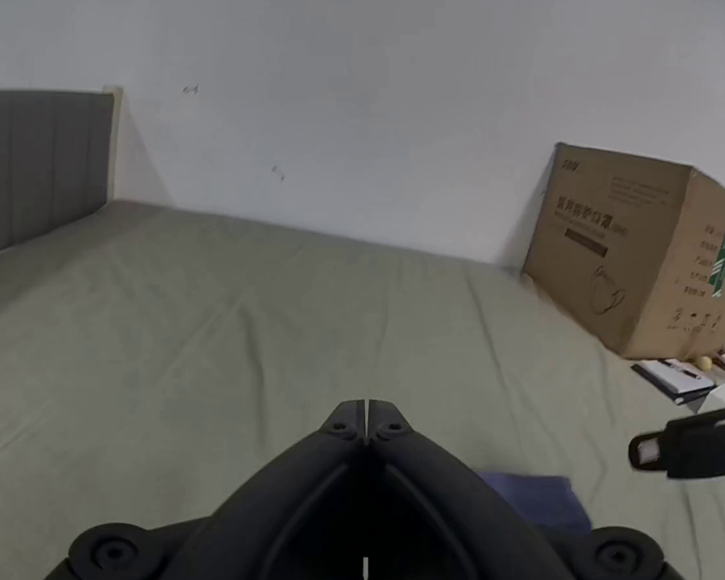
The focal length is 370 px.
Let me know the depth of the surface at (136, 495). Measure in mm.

278 mm or so.

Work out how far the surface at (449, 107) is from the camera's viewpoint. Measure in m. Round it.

Approximately 1.07 m.

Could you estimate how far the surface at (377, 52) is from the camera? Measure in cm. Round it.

The surface at (377, 52) sits about 98 cm away.

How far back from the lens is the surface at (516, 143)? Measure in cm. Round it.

Depth: 113 cm.

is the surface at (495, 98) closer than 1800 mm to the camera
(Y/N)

Y

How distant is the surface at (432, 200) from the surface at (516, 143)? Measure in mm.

They're about 366 mm apart.

